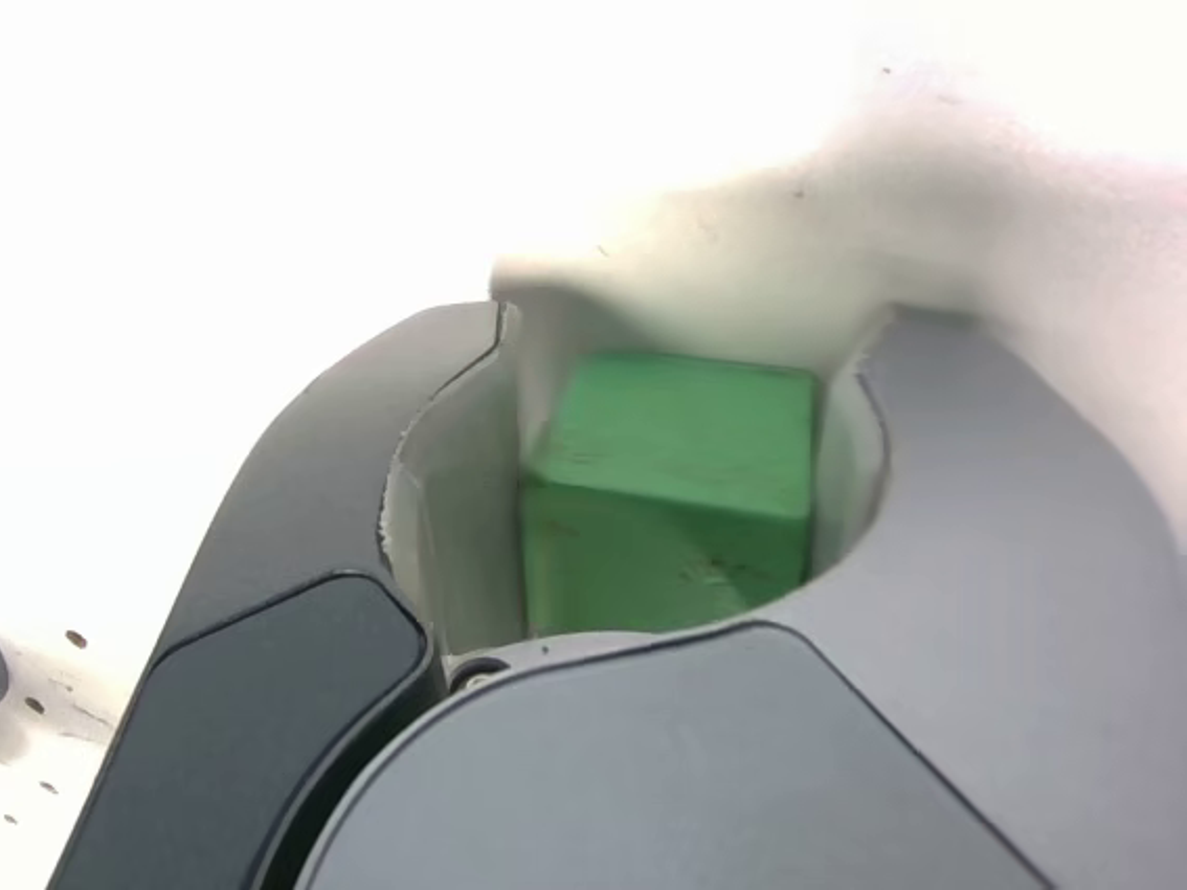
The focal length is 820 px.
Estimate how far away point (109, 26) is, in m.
0.15
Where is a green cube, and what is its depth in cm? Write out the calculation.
Pixel: (668, 476)
Edges: (522, 494), (811, 494)
Apparent size = 811 − 522 = 289 px
Real size ≈ 4.0 cm
Distance from the camera = focal length × real size ÷ apparent size = 820 × 4.0 ÷ 289 = 11.3 cm
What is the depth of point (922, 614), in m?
0.06
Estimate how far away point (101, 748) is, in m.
0.32
